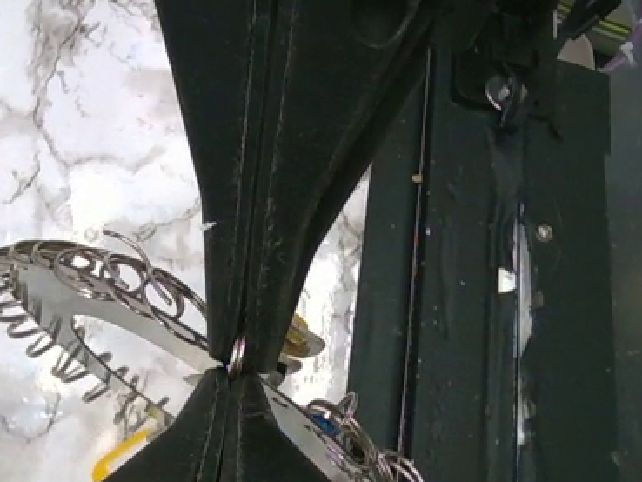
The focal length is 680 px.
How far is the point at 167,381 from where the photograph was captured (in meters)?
0.341

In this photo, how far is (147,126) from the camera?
0.397 meters

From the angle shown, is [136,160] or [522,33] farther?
[522,33]

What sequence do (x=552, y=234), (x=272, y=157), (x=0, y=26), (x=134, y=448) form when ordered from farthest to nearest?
(x=552, y=234) → (x=0, y=26) → (x=134, y=448) → (x=272, y=157)

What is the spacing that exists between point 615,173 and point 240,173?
415 mm

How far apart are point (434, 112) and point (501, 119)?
4.5 cm

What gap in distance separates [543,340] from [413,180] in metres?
0.124

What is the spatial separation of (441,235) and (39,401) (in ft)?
0.816

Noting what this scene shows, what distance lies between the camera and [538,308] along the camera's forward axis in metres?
0.415

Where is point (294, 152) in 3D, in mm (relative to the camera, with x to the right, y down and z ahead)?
(-4, -14, 110)

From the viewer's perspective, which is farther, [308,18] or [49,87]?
[49,87]

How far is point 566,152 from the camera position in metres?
0.468

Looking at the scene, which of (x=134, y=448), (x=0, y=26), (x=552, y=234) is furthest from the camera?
(x=552, y=234)

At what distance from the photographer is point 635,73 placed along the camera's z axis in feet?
1.687

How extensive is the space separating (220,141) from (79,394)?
0.256 meters

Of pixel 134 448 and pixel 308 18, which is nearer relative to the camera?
pixel 308 18

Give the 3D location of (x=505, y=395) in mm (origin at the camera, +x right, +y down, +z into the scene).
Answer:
(104, 88, 389)

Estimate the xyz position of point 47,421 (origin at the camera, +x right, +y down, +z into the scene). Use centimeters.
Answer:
(-13.4, 8.8, 31.8)

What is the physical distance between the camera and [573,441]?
0.388 meters

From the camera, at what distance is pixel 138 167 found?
38.4 cm

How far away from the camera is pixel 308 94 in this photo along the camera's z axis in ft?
0.341

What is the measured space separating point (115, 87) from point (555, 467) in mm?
332

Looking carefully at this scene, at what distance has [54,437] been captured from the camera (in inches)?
12.43
